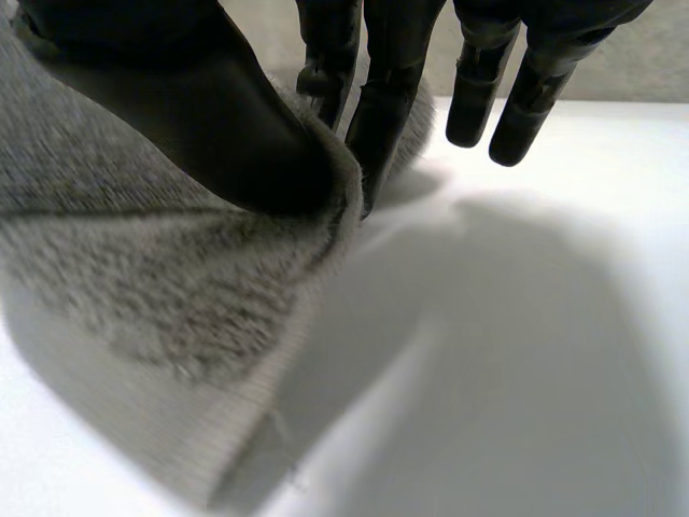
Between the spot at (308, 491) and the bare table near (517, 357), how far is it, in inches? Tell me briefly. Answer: Around 5.5 inches.
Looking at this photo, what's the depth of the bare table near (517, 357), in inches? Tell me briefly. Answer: Somewhere near 9.8 inches.
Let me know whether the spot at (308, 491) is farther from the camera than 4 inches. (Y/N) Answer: Y
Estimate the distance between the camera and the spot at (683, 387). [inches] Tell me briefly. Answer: About 8.8 inches.
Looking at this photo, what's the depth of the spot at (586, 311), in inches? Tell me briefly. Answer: I'd estimate 10.6 inches.
